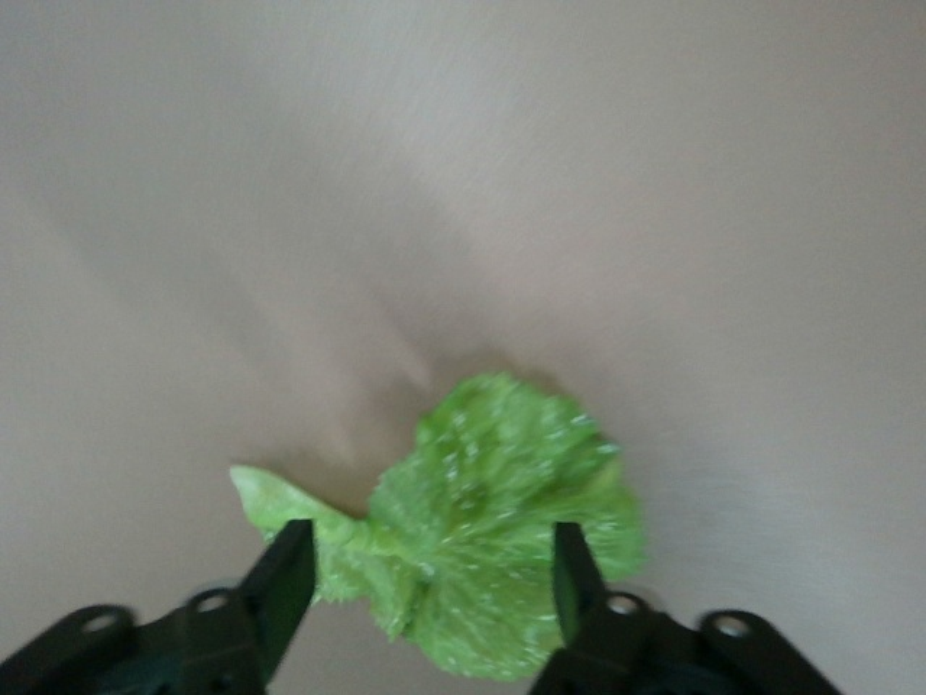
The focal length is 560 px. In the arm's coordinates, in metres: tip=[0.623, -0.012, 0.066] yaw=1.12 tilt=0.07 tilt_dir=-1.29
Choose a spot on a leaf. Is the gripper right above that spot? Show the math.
Leaf: pixel (498, 530)
Going straight down, the gripper lands at: (450, 486)
Error right in the picture ~ 0.019 m
Error up in the picture ~ -0.019 m
Picture right, in the arm's axes = (cos(yaw), sin(yaw)) = (cos(1.12), sin(1.12)) = (0.436, 0.900)
Picture up, in the arm's axes = (-sin(yaw), cos(yaw)) = (-0.900, 0.436)
Move = error right * picture right + error up * picture up = 0.019 * (0.436, 0.900) + (-0.019) * (-0.900, 0.436) = (0.025, 0.009) m
Goal = tip + move = (0.623, -0.012) + (0.025, 0.009) = (0.648, -0.003) m
Length of the move = sqrt(0.025**2 + 0.009**2) = 0.027 m
Lined up (within 0.02 m)? 0.027 >= 0.02, so no
